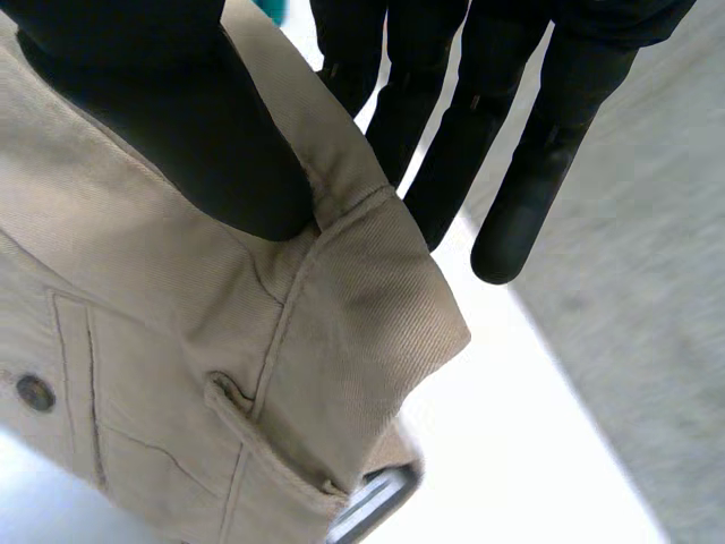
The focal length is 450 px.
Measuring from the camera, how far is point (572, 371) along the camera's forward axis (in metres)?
0.671

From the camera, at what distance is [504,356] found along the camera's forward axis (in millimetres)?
587

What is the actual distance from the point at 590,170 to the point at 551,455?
0.395m

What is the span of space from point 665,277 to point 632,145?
183mm

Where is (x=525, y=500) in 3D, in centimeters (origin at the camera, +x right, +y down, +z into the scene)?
(17.3, 24.1, 46.1)

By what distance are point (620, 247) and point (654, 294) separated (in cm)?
7.5

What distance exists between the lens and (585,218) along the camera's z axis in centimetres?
65.0

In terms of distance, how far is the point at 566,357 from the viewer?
676 mm

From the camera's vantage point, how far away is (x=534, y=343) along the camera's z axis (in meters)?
0.667

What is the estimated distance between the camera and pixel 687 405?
57.9 cm

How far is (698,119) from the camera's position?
0.554 metres

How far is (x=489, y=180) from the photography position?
745 millimetres

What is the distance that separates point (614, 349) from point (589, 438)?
0.129 m

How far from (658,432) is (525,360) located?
202 mm

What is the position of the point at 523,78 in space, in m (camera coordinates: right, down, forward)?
(0.260, -0.297, 0.696)

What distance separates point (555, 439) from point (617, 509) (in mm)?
123

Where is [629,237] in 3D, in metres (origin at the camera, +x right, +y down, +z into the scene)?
(0.375, -0.043, 0.613)

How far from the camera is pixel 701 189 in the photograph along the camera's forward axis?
21.90 inches
